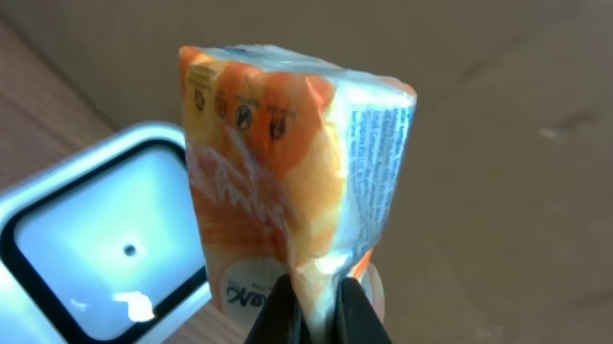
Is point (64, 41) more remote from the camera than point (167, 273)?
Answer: Yes.
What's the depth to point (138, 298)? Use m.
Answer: 0.176 m.
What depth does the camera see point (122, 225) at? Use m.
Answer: 0.182 m.
